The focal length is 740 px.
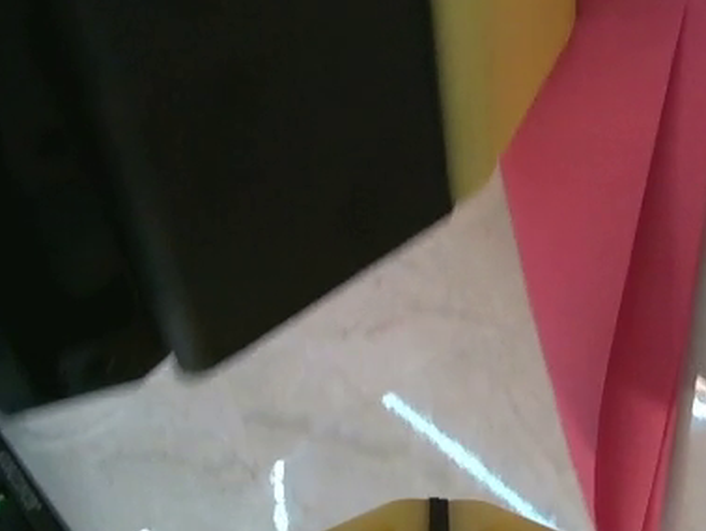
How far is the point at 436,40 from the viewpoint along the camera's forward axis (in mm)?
71

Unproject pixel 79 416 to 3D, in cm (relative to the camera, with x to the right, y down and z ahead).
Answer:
(-11.0, 6.1, 31.1)

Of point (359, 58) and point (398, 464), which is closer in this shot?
point (359, 58)

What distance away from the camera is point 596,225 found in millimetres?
106

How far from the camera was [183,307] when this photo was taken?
0.075m

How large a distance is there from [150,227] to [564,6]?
0.060 m

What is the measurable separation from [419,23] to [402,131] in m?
0.011

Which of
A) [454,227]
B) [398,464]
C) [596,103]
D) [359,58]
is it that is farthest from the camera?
[398,464]

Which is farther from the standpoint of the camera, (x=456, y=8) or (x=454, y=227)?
(x=454, y=227)

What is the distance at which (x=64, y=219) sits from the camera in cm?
7.8

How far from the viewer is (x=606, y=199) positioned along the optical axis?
104 mm

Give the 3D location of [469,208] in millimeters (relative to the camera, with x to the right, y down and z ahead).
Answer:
(20, -10, 125)

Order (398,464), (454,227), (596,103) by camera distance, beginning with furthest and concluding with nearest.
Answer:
(398,464) → (454,227) → (596,103)

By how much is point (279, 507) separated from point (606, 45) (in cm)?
15.3

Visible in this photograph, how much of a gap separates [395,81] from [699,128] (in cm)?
4.6

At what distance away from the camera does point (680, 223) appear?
0.096 meters

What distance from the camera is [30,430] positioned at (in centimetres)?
37.5

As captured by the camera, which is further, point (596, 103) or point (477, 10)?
point (596, 103)

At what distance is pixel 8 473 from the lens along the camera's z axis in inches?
15.85

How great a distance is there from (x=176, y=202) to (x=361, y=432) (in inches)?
4.21

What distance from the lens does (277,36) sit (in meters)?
0.066

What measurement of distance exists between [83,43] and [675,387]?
8.8 cm

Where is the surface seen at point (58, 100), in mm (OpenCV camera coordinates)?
(-27, -15, 71)
